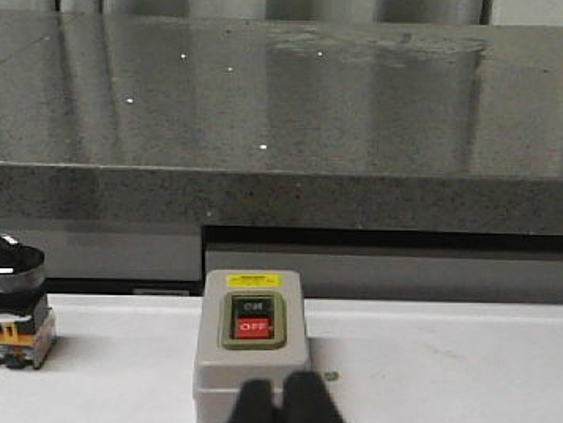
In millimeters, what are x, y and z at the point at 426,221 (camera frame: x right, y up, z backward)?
(95, -7, -512)

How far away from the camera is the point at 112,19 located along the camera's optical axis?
104.1cm

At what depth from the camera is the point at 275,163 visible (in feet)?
1.70

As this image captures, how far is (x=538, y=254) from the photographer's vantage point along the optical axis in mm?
540

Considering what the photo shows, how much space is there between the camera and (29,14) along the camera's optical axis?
1.04 metres

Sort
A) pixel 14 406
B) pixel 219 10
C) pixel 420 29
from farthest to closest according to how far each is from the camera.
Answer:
pixel 219 10 > pixel 420 29 > pixel 14 406

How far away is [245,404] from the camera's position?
0.331 ft

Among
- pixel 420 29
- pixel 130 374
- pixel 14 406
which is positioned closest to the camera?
pixel 14 406

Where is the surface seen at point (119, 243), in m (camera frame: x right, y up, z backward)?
(-0.112, -0.022, -0.535)

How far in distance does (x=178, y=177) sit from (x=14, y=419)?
0.577ft

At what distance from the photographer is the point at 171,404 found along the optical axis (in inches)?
16.79

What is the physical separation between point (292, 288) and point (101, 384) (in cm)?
12.2

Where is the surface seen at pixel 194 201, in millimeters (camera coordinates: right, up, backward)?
(-57, 7, -506)

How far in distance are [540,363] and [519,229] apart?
88 mm

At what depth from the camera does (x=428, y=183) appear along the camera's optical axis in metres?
0.50

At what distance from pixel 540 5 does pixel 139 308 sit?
2.709 feet

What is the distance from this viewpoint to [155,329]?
1.637ft

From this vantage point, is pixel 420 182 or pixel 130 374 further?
pixel 420 182

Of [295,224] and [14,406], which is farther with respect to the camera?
[295,224]

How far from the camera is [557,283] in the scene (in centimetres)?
54.9

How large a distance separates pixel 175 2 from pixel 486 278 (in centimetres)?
74.5

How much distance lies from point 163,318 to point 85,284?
2.80 inches

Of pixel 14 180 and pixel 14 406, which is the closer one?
pixel 14 406
